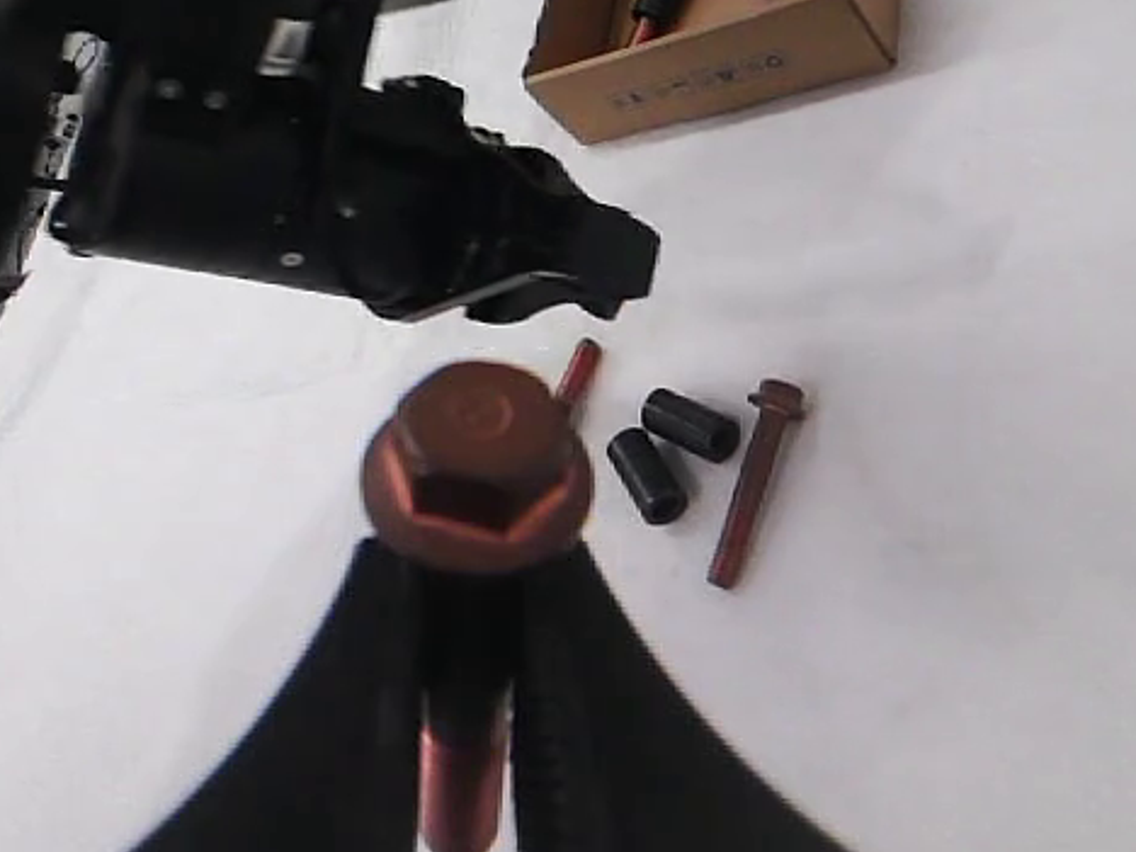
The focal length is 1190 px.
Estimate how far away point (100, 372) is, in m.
0.750
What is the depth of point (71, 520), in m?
0.687
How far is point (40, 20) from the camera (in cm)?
26.0
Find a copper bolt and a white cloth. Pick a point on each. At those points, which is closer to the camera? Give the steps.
Copper bolt: at (777, 399), depth ≈ 42.8 cm
White cloth: at (967, 654), depth ≈ 35.6 cm
Comparison: 35.6 < 42.8
Closer to the camera: white cloth
